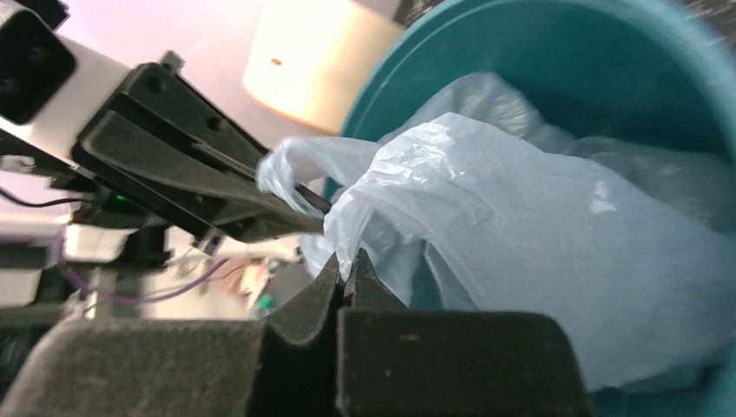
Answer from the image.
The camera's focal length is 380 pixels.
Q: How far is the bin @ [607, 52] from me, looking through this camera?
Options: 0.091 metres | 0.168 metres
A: 0.168 metres
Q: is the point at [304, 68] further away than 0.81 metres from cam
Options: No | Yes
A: No
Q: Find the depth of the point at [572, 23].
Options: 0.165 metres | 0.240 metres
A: 0.165 metres
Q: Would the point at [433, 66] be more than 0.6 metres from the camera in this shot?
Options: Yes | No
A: No
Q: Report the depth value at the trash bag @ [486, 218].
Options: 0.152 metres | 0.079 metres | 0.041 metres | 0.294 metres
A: 0.152 metres
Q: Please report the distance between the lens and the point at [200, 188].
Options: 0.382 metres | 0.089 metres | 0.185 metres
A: 0.185 metres
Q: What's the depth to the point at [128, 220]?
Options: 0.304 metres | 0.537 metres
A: 0.304 metres
